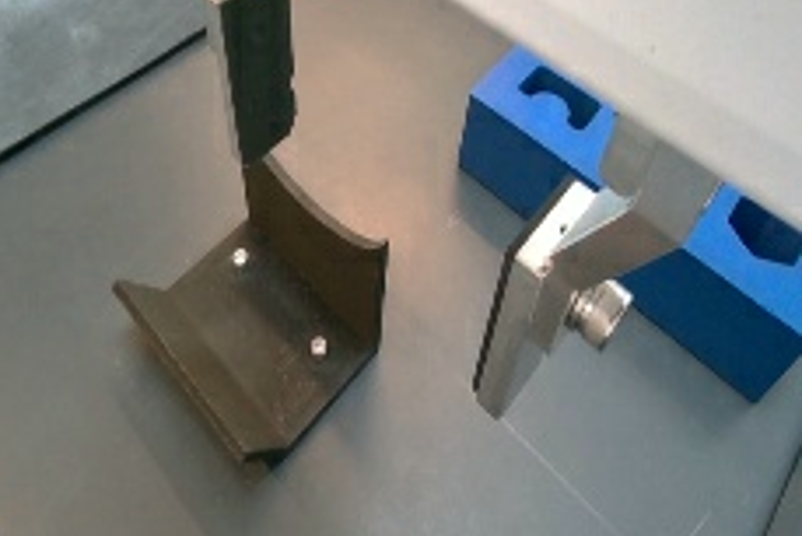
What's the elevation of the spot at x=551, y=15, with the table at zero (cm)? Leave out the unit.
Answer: 24.2
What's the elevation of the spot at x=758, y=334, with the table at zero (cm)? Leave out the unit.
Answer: 3.5
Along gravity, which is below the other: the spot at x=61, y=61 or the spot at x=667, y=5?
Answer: spot at x=61, y=61
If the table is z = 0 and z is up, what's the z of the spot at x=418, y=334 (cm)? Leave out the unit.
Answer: 0.0
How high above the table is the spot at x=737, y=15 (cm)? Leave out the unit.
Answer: 25.0
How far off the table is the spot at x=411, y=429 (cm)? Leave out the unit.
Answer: 0.0
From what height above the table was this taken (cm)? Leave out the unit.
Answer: 28.5
